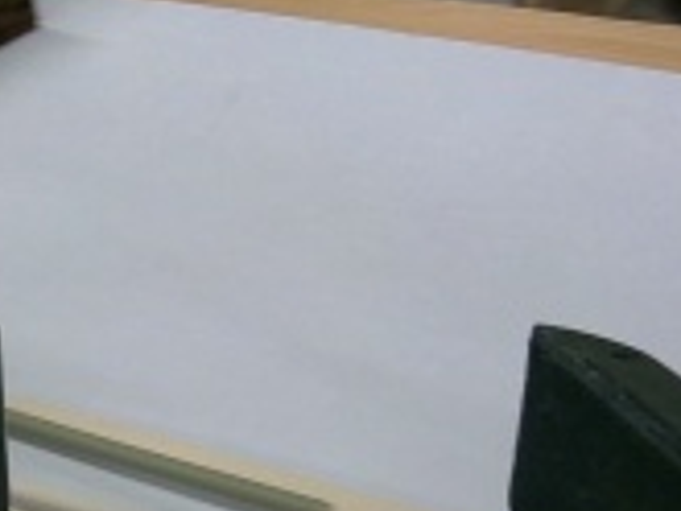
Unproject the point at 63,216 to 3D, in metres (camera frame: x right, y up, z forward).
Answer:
(-0.120, 0.017, 0.380)

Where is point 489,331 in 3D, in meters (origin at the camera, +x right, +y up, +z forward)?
(0.047, -0.025, 0.303)

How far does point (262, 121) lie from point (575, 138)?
139 millimetres

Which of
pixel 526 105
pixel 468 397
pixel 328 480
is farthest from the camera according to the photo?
pixel 526 105

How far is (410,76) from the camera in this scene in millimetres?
460

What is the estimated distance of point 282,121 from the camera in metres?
0.433

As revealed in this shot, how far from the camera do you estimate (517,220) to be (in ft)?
1.155

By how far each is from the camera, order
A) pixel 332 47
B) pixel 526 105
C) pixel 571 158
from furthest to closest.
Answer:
1. pixel 332 47
2. pixel 526 105
3. pixel 571 158

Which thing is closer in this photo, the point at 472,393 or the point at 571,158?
the point at 472,393

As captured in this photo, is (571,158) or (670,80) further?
(670,80)

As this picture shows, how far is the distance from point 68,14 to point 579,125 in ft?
1.113

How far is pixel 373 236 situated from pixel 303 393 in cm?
8.7

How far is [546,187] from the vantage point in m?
0.370

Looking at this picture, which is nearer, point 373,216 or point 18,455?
point 18,455

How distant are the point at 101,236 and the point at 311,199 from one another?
88 millimetres

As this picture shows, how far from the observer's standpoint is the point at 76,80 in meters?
0.492

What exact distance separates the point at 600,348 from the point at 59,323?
0.835 feet

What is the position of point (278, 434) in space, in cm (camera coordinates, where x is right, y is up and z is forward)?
(-1.9, -5.4, 26.9)

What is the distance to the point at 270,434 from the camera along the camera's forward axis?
0.884ft

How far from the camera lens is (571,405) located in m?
0.097

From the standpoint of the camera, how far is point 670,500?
82mm

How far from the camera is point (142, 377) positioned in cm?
29.3
